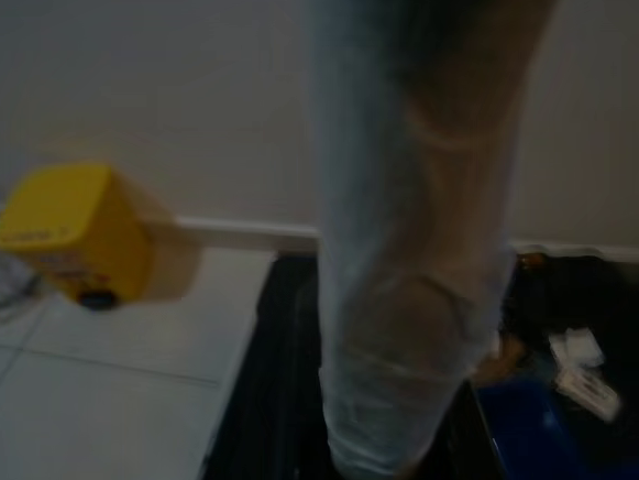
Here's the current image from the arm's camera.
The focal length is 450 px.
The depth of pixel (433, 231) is 5cm.
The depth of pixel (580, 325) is 83cm.
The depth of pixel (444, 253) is 5cm.
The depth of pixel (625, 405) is 76cm.
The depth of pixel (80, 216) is 89cm.
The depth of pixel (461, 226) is 5cm.
